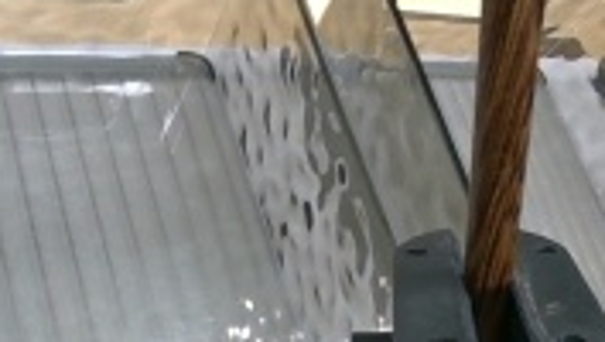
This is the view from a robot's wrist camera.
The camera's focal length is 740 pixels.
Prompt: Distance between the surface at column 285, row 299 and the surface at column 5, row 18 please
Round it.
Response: Somewhere around 14 cm.

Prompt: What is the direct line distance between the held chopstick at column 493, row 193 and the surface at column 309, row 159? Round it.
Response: About 16 cm, straight-line.

